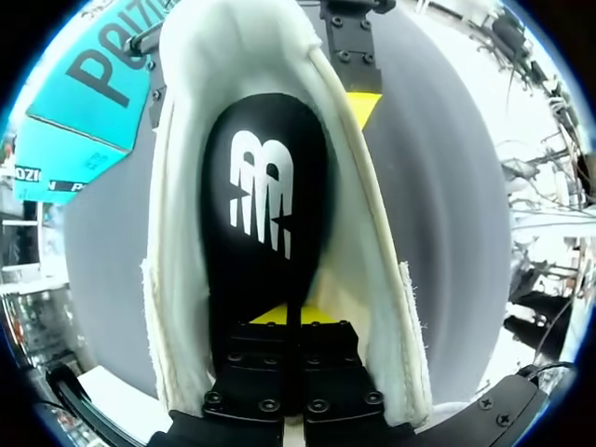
[INFO] depth of the surface at 463,246: 121 mm.
[INFO] the surface at 416,148 or the black insole at 265,186 farther away: The surface at 416,148.
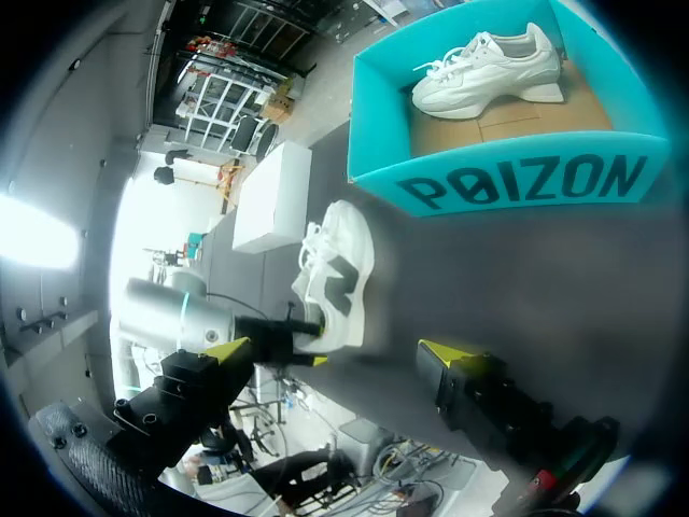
[INFO] depth of the shoe at 338,259: 400 mm.
[INFO] the surface at 211,123 or the surface at 469,242 farther away: The surface at 211,123.
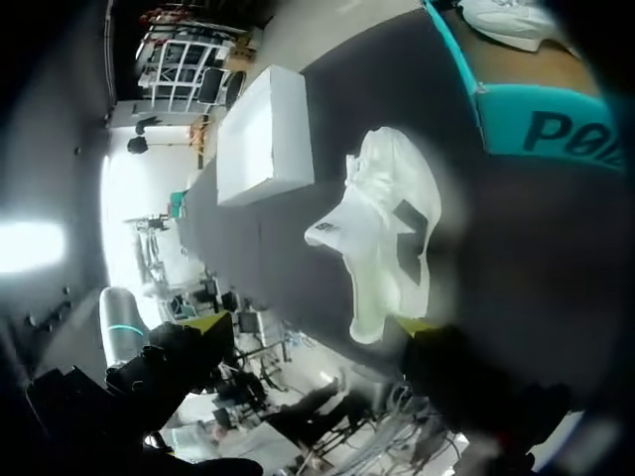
[INFO] depth of the surface at 435,195: 236 mm.
[INFO] the soft white shoe at 386,228 or the surface at 359,143 farther away: The surface at 359,143.
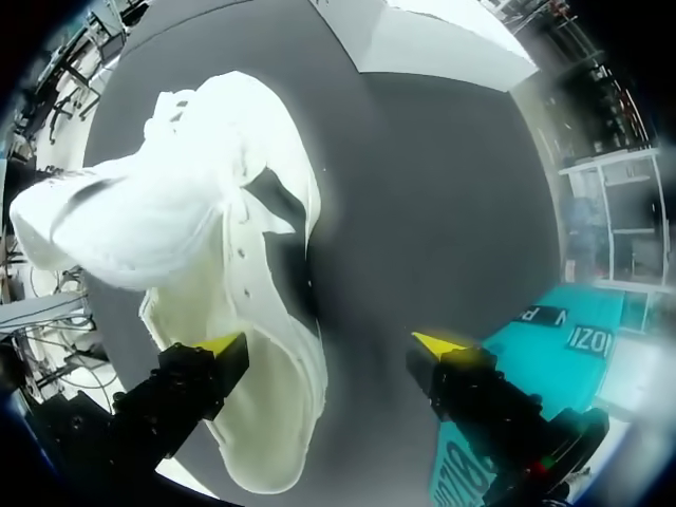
[INFO] depth of the surface at 381,416: 195 mm.
